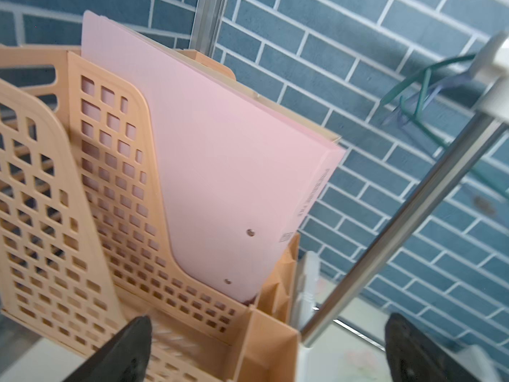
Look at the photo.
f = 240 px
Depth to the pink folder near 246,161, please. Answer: 21 cm
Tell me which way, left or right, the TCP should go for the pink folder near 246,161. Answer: left
